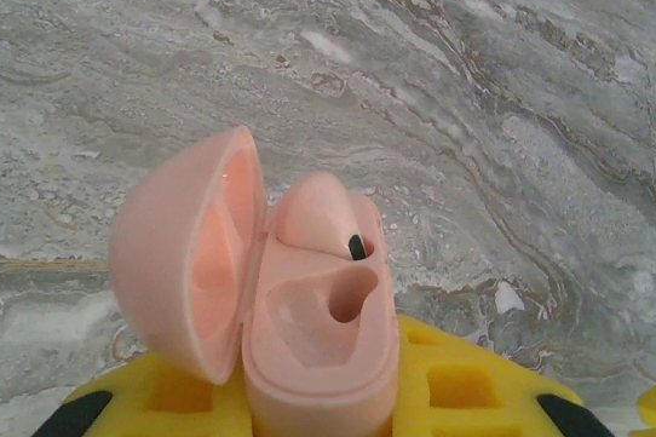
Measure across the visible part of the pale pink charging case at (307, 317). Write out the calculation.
Actual size ≈ 4.3 cm
Endpoints: (150, 175), (396, 397)
Size in pixels = √((396 − 150)² + (397 − 175)²) = 331 px
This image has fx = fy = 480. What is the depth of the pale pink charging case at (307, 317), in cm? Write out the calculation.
Depth = focal length × actual size / size in pixels = 480 × 4.3 / 331 = 6.2 cm
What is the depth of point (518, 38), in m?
0.37
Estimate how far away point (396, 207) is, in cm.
26.1
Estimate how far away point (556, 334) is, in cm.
27.7
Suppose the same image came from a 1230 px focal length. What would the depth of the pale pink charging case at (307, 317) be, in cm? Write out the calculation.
Depth = focal length × actual size / size in pixels = 1230 × 4.3 / 331 = 16.0 cm
